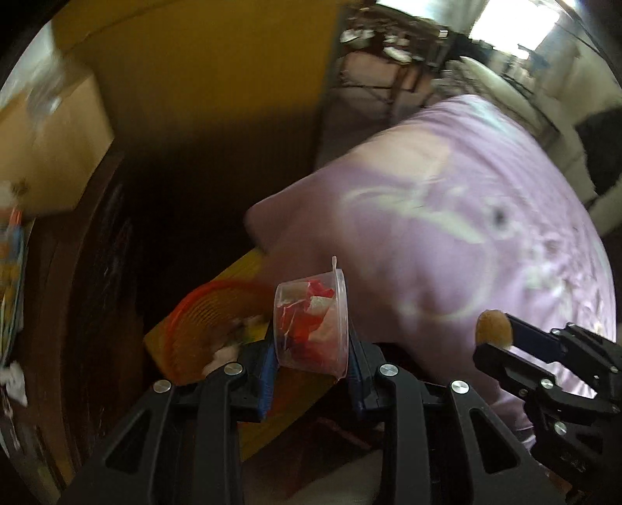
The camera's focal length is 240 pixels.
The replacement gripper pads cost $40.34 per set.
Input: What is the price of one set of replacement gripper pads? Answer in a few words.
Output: $40.34 per set
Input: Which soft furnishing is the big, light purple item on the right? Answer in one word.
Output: Pillow
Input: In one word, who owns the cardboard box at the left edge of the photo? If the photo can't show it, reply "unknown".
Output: Unknown
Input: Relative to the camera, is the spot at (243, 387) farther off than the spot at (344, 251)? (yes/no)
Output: No.
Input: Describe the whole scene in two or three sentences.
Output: A black gripper holds a small clear plastic cup with red and pale contents in a dim, cluttered room. A large light purple pillow fills much of the right side, with an orange basket below and a cardboard box on the left. Bright light comes in at the top right, near some furniture in the background.
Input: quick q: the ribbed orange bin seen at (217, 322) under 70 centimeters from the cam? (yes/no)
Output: Yes.
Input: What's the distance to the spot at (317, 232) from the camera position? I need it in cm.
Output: 20.8
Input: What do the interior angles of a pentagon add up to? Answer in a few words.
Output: 540 degrees
